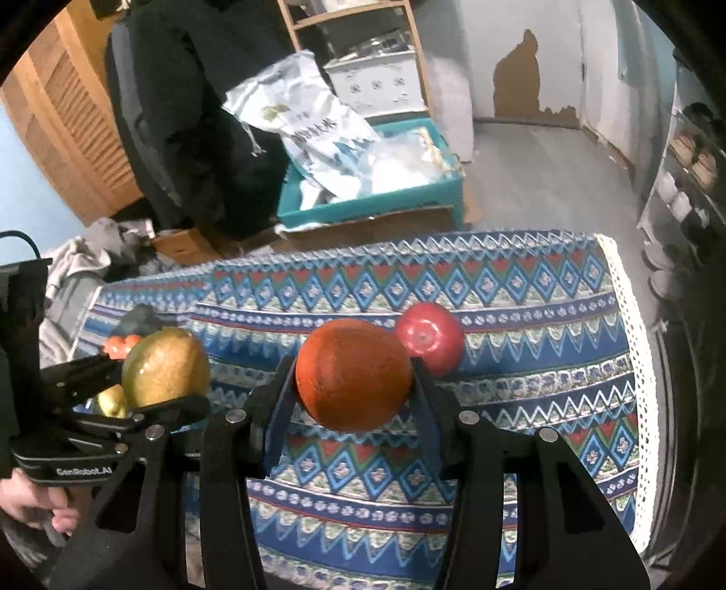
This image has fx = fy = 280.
Report the depth value at the pear at pixel (x=166, y=368). [mm] Tell me briefly. Looks like 134 mm.
Report the depth value at the cloth at pixel (x=514, y=378). [mm] Tell me briefly. Looks like 238 mm.
Report the depth value at the point at (x=525, y=135). [mm] Tell me briefly. Looks like 1064 mm.
Report the depth value at the point at (x=117, y=245). [mm] Tell me briefly. Looks like 748 mm.
Report the depth value at the point at (x=461, y=366). [mm] Tell me briefly. Looks like 266 mm.
Report the depth value at the point at (x=540, y=376). [mm] Tell me briefly. Looks like 227 mm.
Could you check if the point at (x=438, y=97) is closer to the camera than 500 mm? No
Verify: the point at (x=249, y=210) has smaller depth from the camera than the point at (x=176, y=297). No
